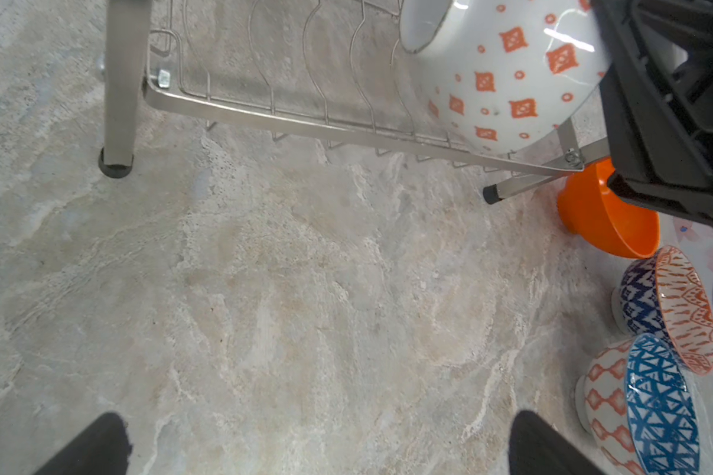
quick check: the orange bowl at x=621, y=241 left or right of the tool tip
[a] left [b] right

[b]

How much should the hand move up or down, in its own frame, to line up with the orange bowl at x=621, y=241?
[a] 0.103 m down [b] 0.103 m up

[a]

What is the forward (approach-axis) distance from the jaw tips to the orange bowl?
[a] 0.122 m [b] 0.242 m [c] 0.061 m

[b]

